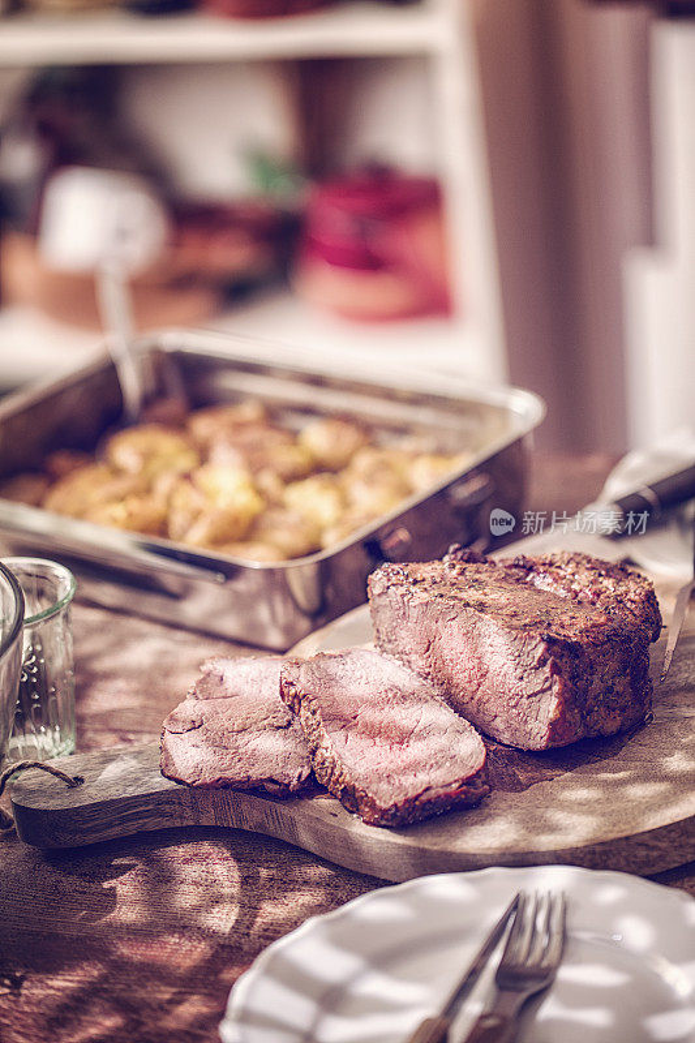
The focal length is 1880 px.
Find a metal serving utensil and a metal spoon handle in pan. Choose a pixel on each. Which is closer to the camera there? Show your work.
Metal serving utensil: at (107, 253), depth ≈ 138.0 cm
Metal spoon handle in pan: at (120, 334), depth ≈ 124.7 cm
Comparison: 124.7 < 138.0
Answer: metal spoon handle in pan
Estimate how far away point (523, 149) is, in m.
1.624
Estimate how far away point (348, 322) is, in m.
1.715
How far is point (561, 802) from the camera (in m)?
0.893
